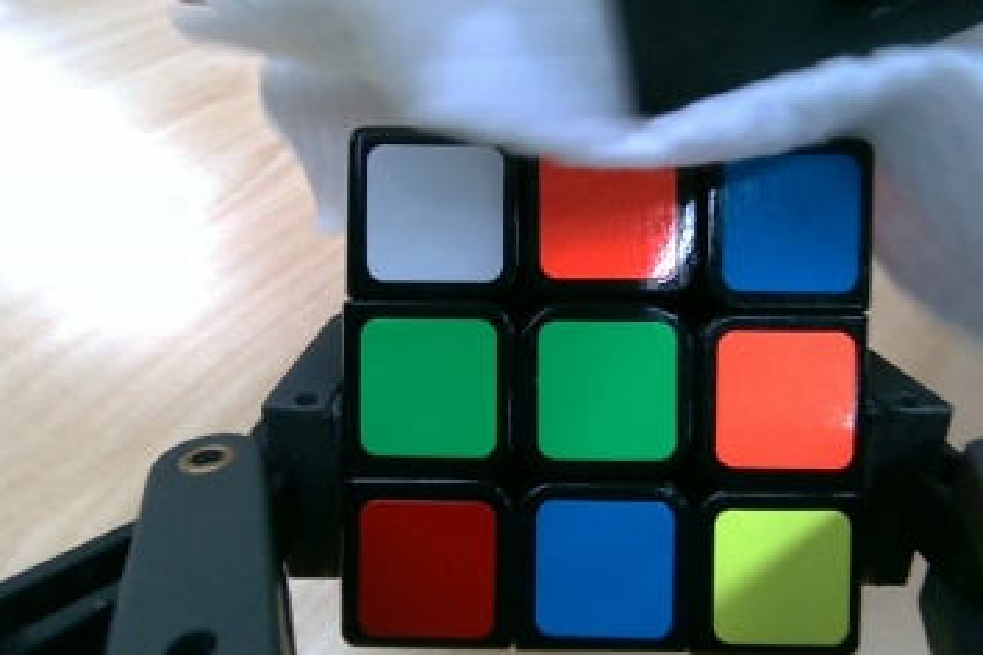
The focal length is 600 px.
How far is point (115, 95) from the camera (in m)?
0.290
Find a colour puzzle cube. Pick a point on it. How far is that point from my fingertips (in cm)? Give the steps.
Where the fingertips would meet: pixel (565, 367), depth ≈ 11.2 cm
Colour puzzle cube: pixel (606, 323), depth ≈ 7.0 cm
Forward = object depth − fingertip depth = 7.0 − 11.2 = -4.2 cm
Right of the fingertips ≈ 0.1 cm
Down from the fingertips ≈ -0.8 cm
Distance = √(forward² + right² + down²) = √((-4.2)² + 0.1² + (-0.8)²) = 4.3 cm
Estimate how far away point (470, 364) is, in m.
0.071
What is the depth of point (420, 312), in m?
0.071
